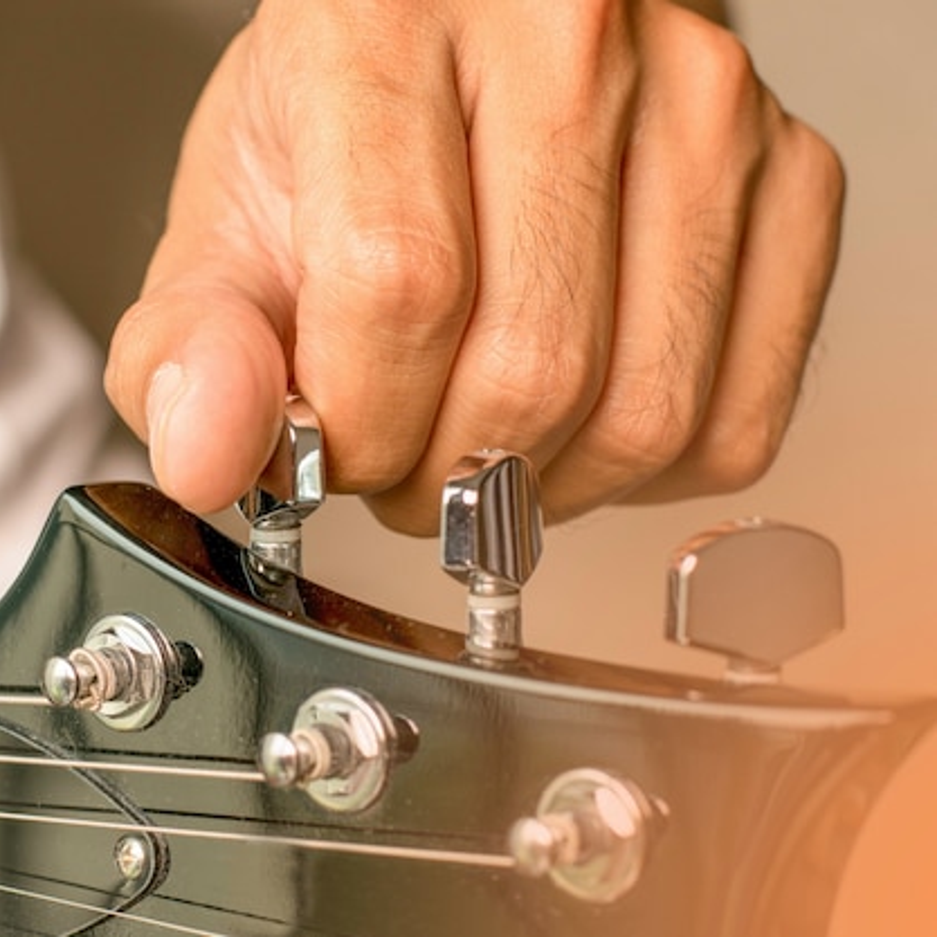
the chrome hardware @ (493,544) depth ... 407 mm
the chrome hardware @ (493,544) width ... 15 mm
